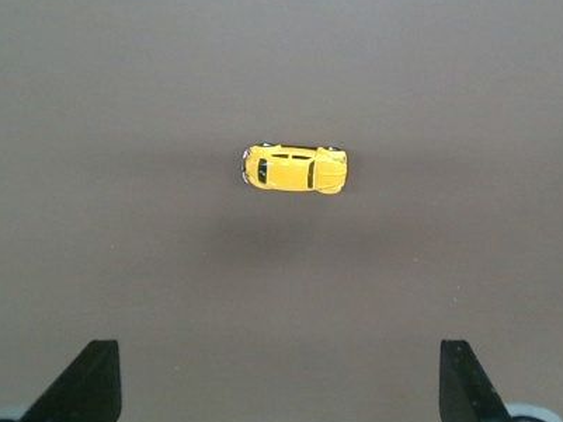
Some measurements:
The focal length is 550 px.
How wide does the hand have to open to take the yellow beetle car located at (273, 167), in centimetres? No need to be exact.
5 centimetres
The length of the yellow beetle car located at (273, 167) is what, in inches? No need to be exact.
4 inches
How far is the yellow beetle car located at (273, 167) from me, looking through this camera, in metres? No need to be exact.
0.56 metres
